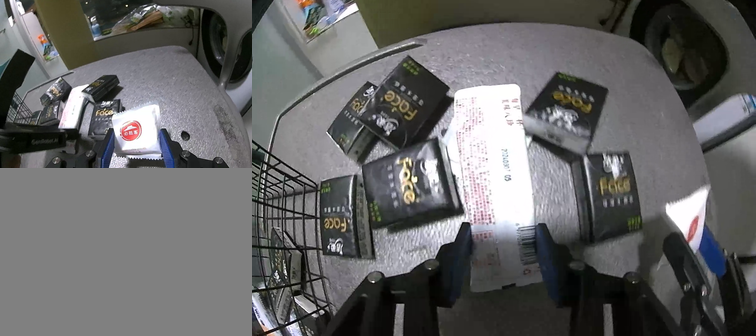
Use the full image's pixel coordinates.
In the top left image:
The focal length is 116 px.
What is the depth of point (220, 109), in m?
0.14
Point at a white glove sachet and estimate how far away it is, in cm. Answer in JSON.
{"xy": [136, 131], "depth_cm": 10.7}
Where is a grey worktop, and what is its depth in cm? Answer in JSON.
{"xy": [174, 88], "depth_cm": 18.7}
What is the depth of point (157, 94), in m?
0.18
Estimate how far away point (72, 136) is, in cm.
14.5
